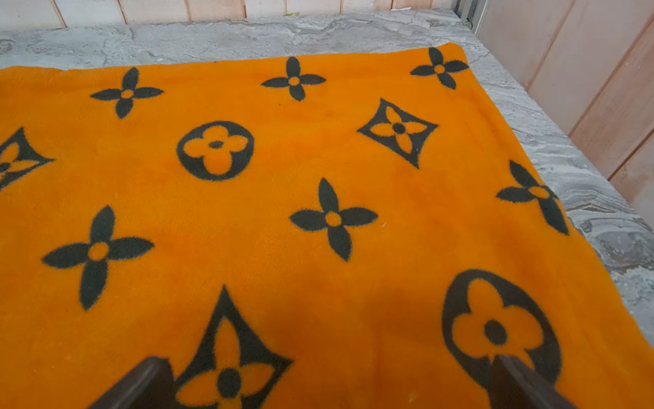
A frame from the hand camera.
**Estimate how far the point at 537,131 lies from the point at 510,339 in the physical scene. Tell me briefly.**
Going straight from the point at 510,339 to the point at 537,131 covers 6.7 inches.

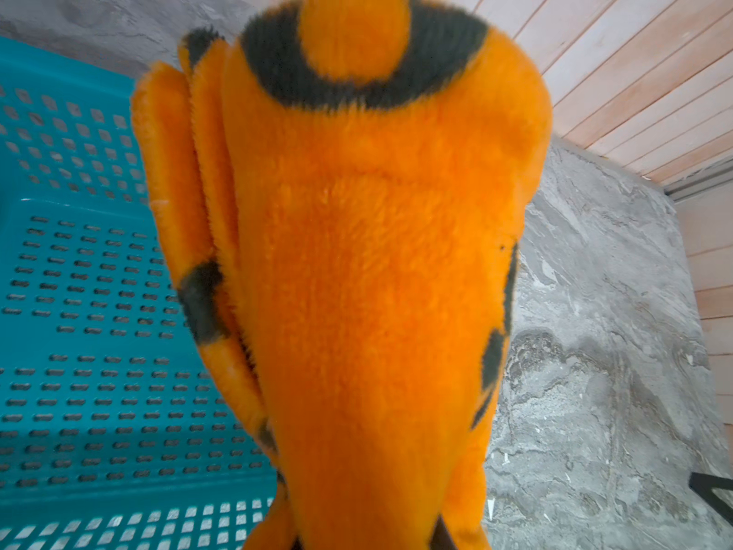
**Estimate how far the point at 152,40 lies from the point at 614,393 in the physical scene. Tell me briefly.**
Going straight from the point at 614,393 to the point at 152,40 covers 25.7 inches.

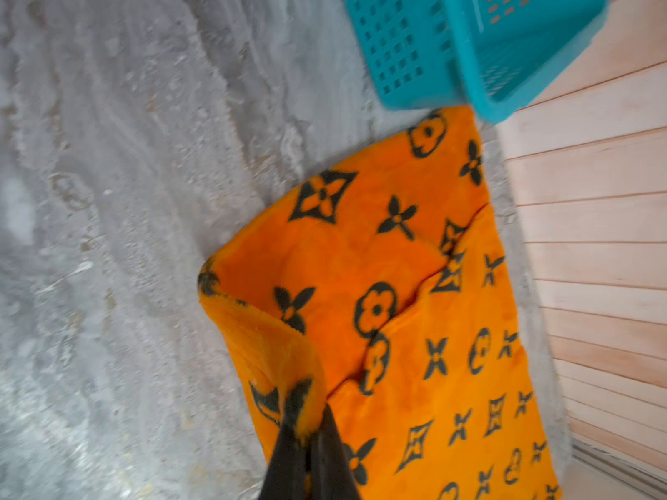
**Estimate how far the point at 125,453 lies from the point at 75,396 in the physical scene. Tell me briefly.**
Going straight from the point at 75,396 to the point at 125,453 covers 1.9 inches.

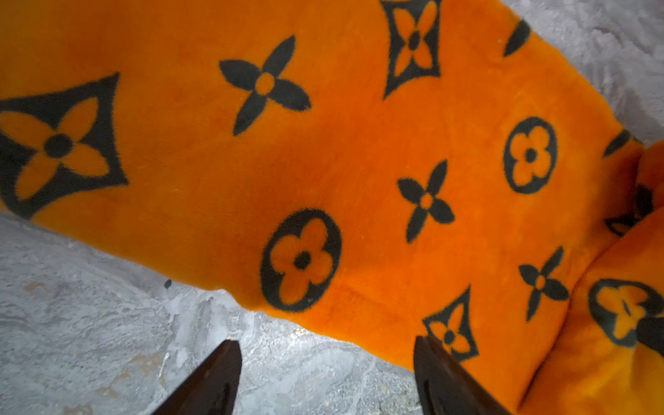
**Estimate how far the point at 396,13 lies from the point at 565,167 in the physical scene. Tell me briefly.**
Going straight from the point at 565,167 to the point at 396,13 covers 6.8 inches.

